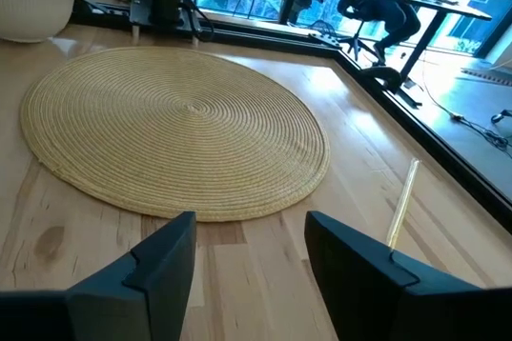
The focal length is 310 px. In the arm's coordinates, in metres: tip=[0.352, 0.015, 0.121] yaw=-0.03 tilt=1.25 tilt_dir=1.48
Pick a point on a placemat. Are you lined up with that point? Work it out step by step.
Placemat: pixel (175, 129)
Going straight down, the gripper lands: below the picture
Error right in the picture ~ -0.048 m
Error up in the picture ~ 0.222 m
Picture right, in the arm's axes = (cos(yaw), sin(yaw)) = (cos(-0.03), sin(-0.03)) = (1.000, -0.030)
Picture up, in the arm's axes = (-sin(yaw), cos(yaw)) = (0.030, 1.000)
Move = error right * picture right + error up * picture up = -0.048 * (1.000, -0.030) + 0.222 * (0.030, 1.000) = (-0.041, 0.223) m
Goal = tip + move = (0.352, 0.015) + (-0.041, 0.223) = (0.311, 0.238) m
Distance to move = sqrt((-0.041)**2 + 0.223**2) = 0.227 m
Lined up (within 0.02 m)? 0.227 >= 0.02, so no
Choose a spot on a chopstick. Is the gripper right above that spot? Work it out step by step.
Chopstick: pixel (403, 209)
Going straight down, the gripper lands: below the picture
Error right in the picture ~ 0.203 m
Error up in the picture ~ 0.158 m
Picture right, in the arm's axes = (cos(yaw), sin(yaw)) = (cos(-0.03), sin(-0.03)) = (1.000, -0.030)
Picture up, in the arm's axes = (-sin(yaw), cos(yaw)) = (0.030, 1.000)
Move = error right * picture right + error up * picture up = 0.203 * (1.000, -0.030) + 0.158 * (0.030, 1.000) = (0.208, 0.152) m
Goal = tip + move = (0.352, 0.015) + (0.208, 0.152) = (0.560, 0.167) m
Distance to move = sqrt(0.208**2 + 0.152**2) = 0.258 m
Lined up (within 0.02 m)? 0.258 >= 0.02, so no
